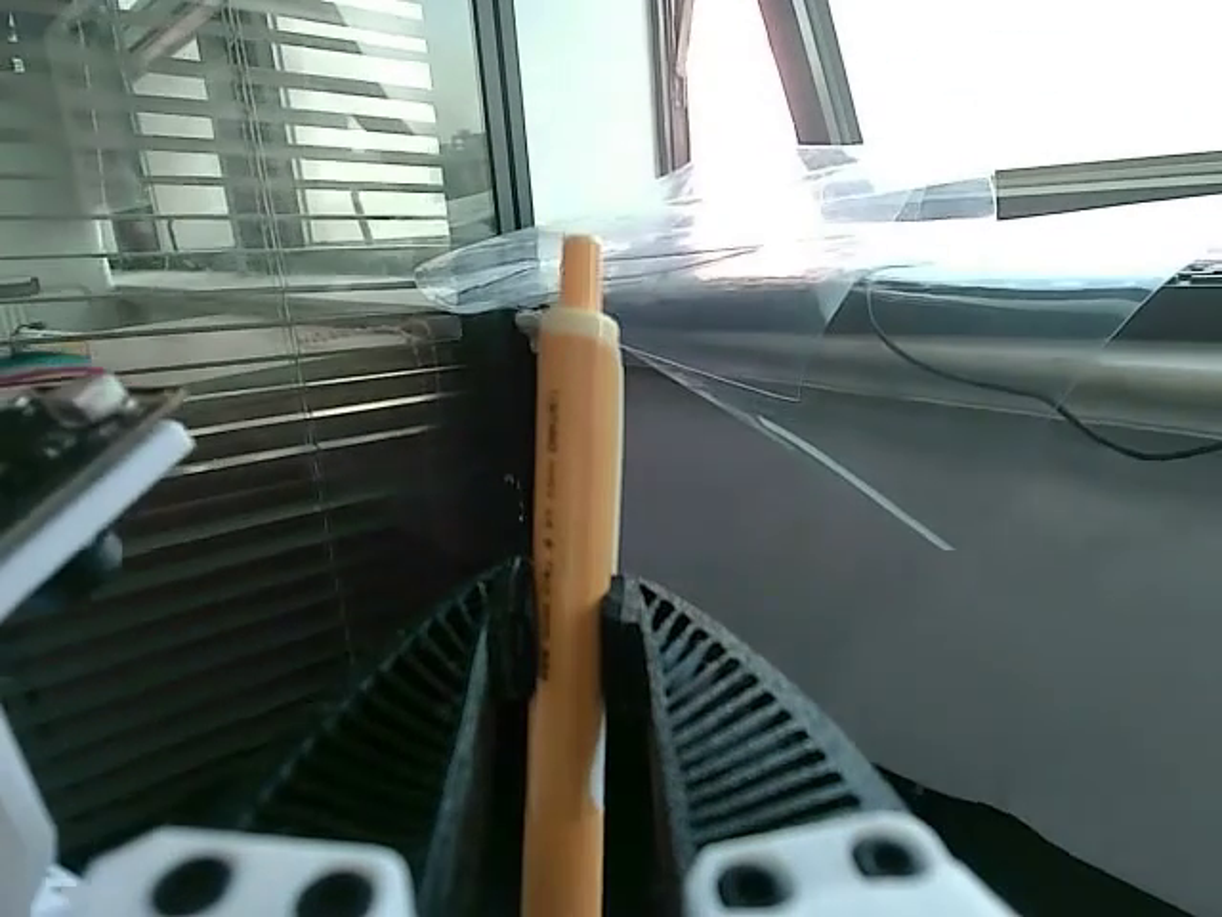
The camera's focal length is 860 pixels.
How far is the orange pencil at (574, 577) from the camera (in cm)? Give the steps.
True size ≈ 1.1 cm
Edges: (535, 576), (610, 578)
Apparent size = √((610 − 535)² + (578 − 576)²) = 75 px
Depth = focal length × true size ÷ apparent size = 860 × 1.1 ÷ 75 = 12.6 cm
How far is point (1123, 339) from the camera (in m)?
0.364
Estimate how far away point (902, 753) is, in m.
0.518
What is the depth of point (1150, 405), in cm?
33.3
